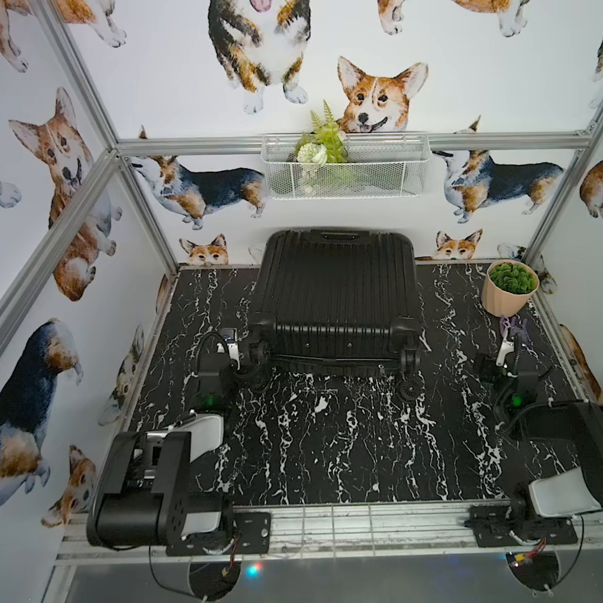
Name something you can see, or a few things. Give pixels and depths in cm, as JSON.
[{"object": "green artificial succulent plant", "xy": [513, 278], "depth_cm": 104.7}, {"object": "peach plastic flower pot", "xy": [500, 303], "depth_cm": 103.9}, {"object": "artificial fern with white flower", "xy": [313, 155], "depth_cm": 84.4}]
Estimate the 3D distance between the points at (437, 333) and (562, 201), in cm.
52.0
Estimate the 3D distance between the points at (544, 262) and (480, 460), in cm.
70.3
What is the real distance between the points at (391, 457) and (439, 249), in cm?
69.2
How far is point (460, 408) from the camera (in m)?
0.93
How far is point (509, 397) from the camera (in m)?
0.73
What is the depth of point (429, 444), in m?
0.87
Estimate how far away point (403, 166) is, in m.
0.87
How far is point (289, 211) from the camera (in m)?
1.14
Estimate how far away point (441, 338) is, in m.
1.05
